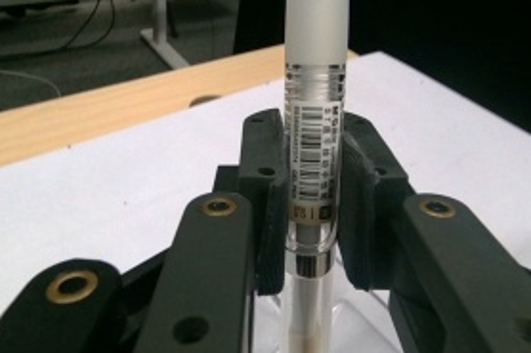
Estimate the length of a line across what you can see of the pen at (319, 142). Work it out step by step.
Real size: about 1.3 cm
Edges: (284, 142), (340, 143)
Size in pixels = sqrt((340 - 284)^2 + (143 - 142)^2) = 56 px
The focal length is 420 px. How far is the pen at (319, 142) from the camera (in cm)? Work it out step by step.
Distance = focal length * real size / size in pixels = 420 * 1.3 / 56 = 9.8 cm
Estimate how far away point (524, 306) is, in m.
0.05
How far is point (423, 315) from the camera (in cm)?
7.2
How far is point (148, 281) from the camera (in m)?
0.07
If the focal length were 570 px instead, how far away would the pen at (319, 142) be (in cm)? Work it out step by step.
Distance = focal length * real size / size in pixels = 570 * 1.3 / 56 = 13.2 cm
